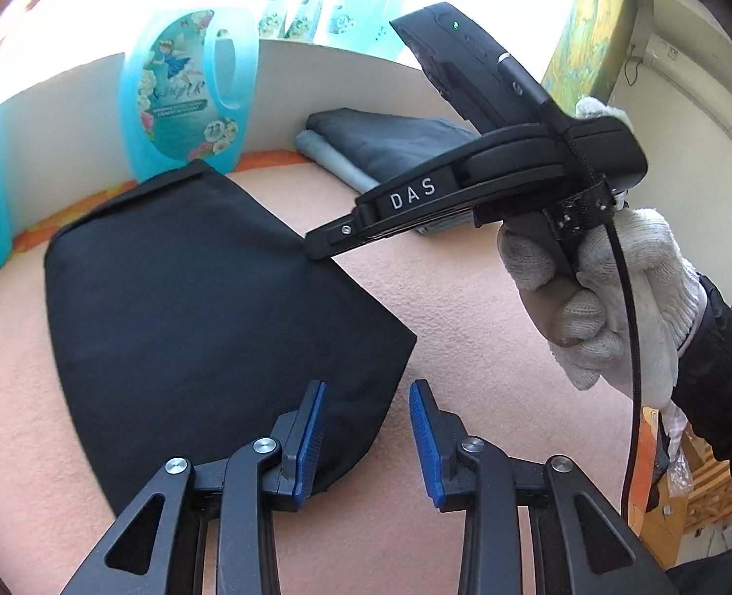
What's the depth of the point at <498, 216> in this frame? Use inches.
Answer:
Depth: 4.7 in.
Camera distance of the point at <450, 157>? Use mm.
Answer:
Roughly 100 mm.
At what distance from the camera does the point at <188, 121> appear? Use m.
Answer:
Somewhere near 0.229 m.
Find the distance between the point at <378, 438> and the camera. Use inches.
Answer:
I'd estimate 5.6 in.
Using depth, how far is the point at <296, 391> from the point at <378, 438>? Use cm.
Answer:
Around 4.8 cm.
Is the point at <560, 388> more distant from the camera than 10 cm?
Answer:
yep
